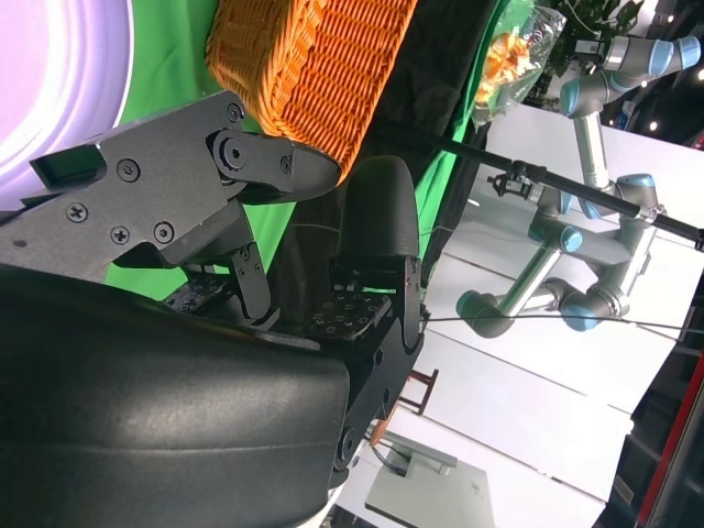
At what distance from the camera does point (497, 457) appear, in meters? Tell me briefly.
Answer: Around 1.59 m.
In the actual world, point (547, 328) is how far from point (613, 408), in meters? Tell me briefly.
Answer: Roughly 0.38 m.
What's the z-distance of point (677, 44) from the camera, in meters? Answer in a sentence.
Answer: I'd say 1.02 m.
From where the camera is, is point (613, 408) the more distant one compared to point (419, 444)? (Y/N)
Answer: Y.
